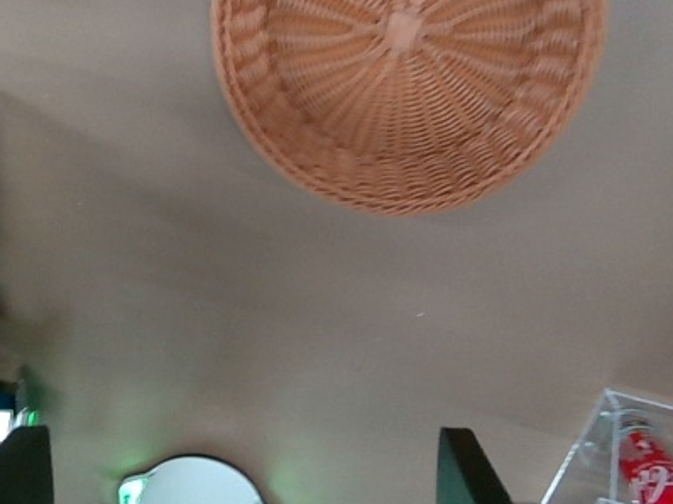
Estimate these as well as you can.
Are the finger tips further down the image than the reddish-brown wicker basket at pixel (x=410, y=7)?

yes

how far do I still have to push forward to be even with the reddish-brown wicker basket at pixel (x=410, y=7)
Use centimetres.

about 39.8 cm

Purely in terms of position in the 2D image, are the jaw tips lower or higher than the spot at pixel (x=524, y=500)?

higher

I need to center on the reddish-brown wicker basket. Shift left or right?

right

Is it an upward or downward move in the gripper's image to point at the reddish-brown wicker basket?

up

